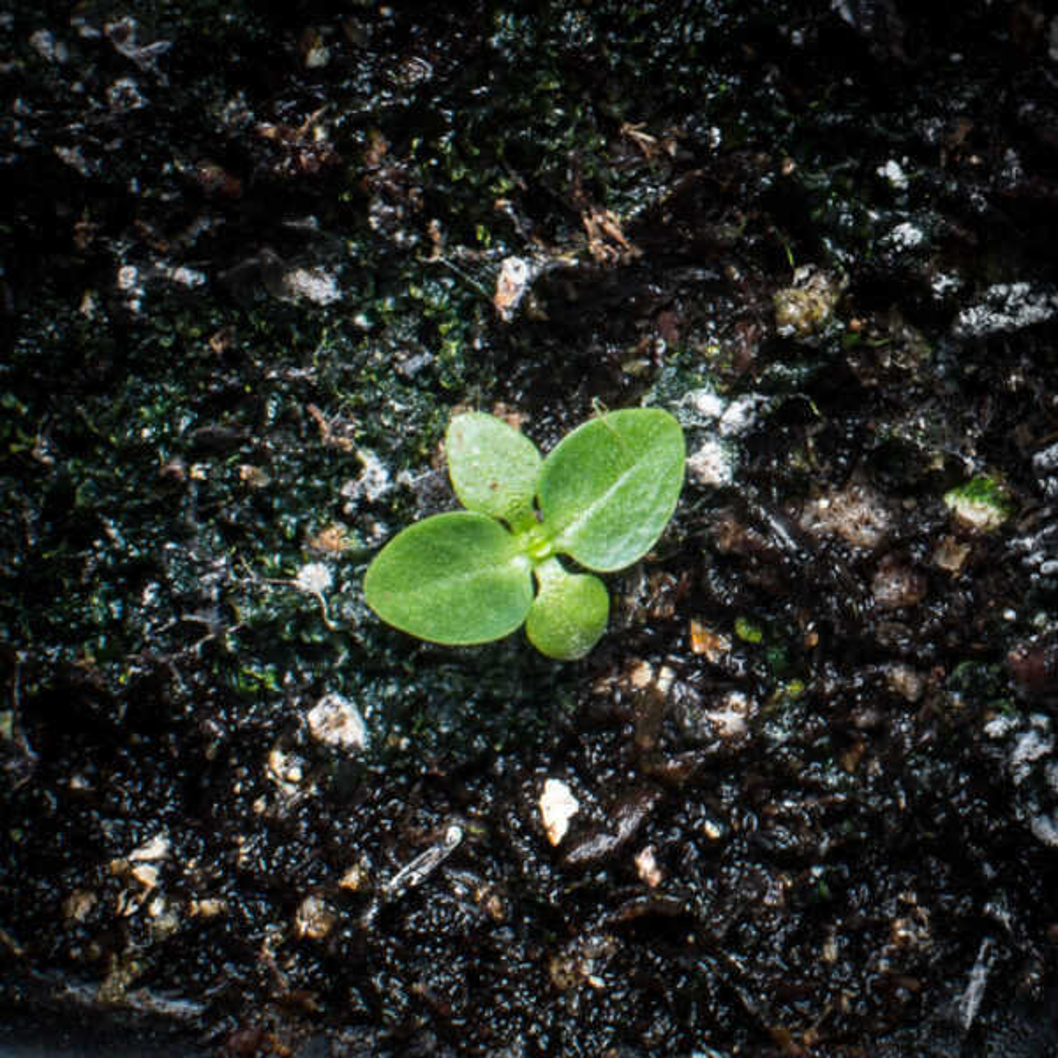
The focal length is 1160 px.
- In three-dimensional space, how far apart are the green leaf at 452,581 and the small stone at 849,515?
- roughly 0.8 in
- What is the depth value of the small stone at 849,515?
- That's 2.2 in.
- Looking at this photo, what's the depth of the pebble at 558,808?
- It's about 2.2 in away.
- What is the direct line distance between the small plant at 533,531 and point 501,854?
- The distance is about 0.6 in.
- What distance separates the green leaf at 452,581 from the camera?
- Roughly 2.1 in from the viewpoint.
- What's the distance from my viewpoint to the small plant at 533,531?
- The small plant at 533,531 sits about 2.2 in away.
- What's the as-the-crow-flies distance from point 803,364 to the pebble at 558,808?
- That's roughly 0.9 in.
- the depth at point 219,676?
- Somewhere near 2.2 in.
